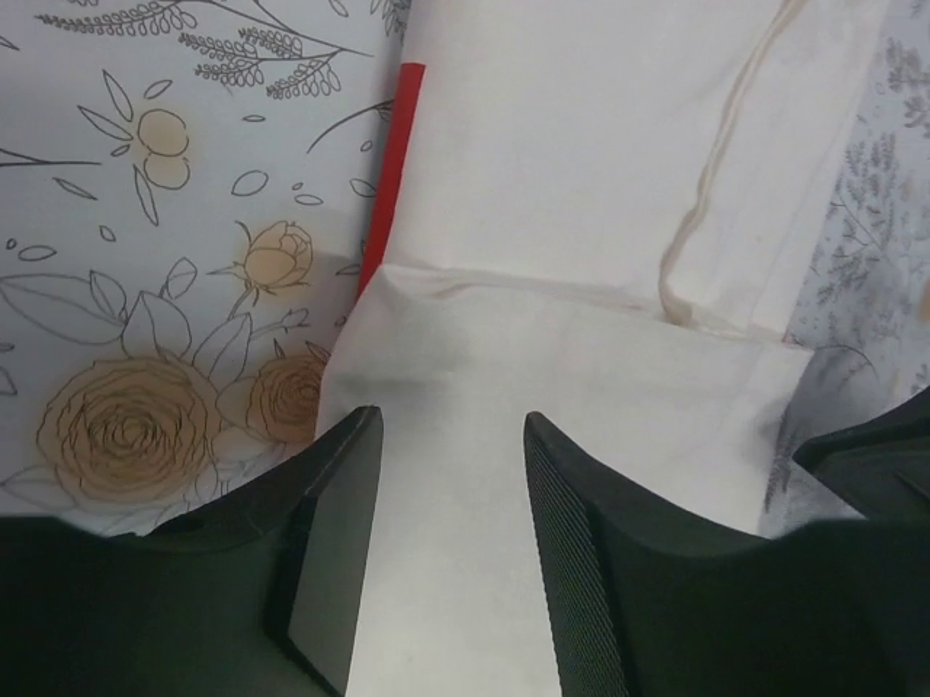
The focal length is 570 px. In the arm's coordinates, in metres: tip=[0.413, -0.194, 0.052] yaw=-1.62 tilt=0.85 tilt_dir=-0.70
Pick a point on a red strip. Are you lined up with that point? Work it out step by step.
Red strip: pixel (411, 71)
Where the gripper would land if lowered straight down: (405, 400)
Error right in the picture: about 0.006 m
Error up in the picture: about 0.090 m
Picture right, in the arm's axes = (cos(yaw), sin(yaw)) = (cos(-1.62), sin(-1.62)) = (-0.049, -0.999)
Picture up, in the arm's axes = (-sin(yaw), cos(yaw)) = (0.999, -0.049)
Move = error right * picture right + error up * picture up = 0.006 * (-0.049, -0.999) + 0.090 * (0.999, -0.049) = (0.090, -0.010) m
New position = tip + move = (0.413, -0.194) + (0.090, -0.010) = (0.503, -0.204) m
Length of the move = sqrt(0.090^2 + (-0.010)^2) = 0.091 m
Lined up (within 0.02 m)? 0.091 >= 0.02, so no
